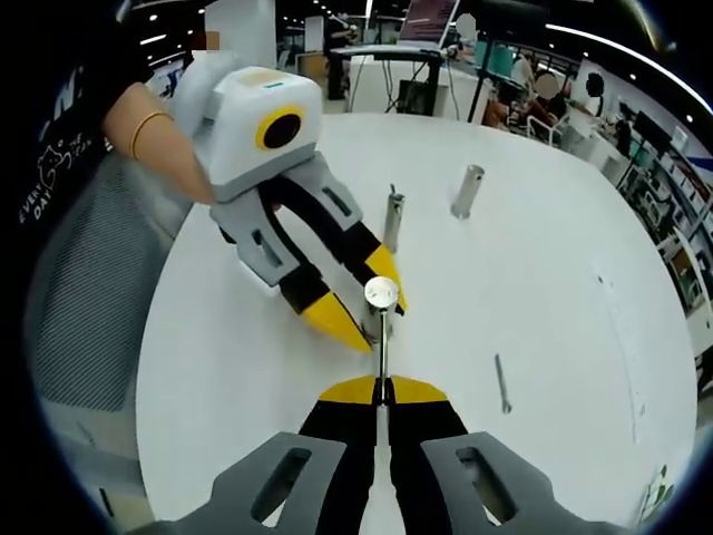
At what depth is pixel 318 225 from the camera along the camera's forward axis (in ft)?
0.508

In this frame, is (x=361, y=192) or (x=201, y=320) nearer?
(x=201, y=320)

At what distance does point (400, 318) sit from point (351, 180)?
0.194 m

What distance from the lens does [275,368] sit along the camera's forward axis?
6.26 inches

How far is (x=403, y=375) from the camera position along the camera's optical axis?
0.162 meters

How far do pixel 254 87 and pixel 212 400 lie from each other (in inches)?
8.29

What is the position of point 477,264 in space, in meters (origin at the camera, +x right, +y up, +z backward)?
(0.107, 0.007, -0.223)

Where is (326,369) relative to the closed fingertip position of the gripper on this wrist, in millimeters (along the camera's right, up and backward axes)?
(-37, -11, -37)

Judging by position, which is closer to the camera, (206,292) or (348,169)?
(206,292)

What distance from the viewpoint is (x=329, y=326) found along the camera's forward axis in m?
0.127

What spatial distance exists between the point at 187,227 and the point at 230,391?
22.2 cm

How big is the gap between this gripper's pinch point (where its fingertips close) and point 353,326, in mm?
35

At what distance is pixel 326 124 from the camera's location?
408 millimetres

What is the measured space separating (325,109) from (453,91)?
5.555 ft

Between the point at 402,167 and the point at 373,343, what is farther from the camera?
the point at 402,167

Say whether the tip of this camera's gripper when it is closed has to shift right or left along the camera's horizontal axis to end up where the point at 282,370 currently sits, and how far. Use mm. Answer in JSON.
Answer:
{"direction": "left", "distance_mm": 72}

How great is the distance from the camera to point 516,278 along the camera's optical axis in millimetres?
216

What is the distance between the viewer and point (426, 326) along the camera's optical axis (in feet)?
0.608

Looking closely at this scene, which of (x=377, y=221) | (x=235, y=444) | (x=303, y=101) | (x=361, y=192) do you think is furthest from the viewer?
(x=361, y=192)

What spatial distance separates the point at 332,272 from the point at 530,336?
197 millimetres

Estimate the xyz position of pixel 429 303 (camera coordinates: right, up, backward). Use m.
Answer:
(0.050, -0.027, -0.197)

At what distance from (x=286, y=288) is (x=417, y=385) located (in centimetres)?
8.4

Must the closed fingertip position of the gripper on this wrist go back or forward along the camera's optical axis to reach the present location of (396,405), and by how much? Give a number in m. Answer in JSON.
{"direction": "back", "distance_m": 0.046}

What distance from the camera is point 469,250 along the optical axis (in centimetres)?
23.3

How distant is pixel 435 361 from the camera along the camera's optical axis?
0.169 metres

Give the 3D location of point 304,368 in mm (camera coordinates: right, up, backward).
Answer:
(-50, -72, -161)

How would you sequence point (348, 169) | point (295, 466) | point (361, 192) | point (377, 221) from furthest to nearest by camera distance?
point (348, 169) → point (361, 192) → point (377, 221) → point (295, 466)
